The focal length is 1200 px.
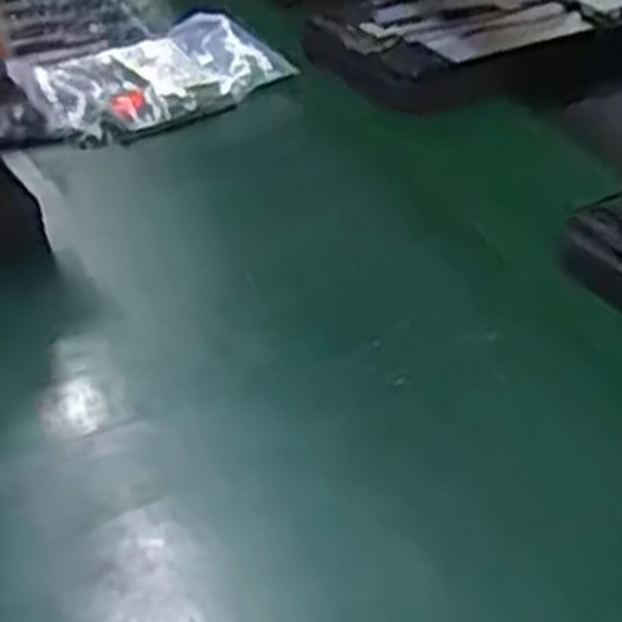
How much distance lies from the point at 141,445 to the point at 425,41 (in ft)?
1.55

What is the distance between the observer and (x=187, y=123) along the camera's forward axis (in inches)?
31.52

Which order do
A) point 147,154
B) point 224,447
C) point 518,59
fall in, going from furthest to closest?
point 518,59 → point 147,154 → point 224,447

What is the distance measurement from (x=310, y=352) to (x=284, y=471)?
8.0 centimetres

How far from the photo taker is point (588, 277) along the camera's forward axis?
1.886 ft

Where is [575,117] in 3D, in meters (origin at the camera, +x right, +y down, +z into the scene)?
(0.188, -0.138, 0.844)

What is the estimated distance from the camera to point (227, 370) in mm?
547

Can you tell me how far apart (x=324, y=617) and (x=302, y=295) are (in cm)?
20.4

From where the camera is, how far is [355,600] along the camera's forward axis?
431 mm

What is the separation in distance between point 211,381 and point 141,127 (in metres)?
0.29

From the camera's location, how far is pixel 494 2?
0.90 m

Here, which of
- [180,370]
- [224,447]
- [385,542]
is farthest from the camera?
[180,370]

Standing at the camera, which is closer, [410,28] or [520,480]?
[520,480]

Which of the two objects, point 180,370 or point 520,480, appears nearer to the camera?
point 520,480

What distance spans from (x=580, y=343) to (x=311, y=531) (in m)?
0.16

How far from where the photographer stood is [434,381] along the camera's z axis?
52.9 cm

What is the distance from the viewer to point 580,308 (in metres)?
0.56

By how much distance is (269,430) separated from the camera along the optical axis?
50.7cm

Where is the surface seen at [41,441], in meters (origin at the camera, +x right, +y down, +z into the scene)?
(-0.114, 0.056, 0.528)

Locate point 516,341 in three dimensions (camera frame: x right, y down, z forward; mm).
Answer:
(96, 14, 554)

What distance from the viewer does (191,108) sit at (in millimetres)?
804

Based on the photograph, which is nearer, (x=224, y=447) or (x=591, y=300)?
(x=224, y=447)

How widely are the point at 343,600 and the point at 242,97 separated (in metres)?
0.47
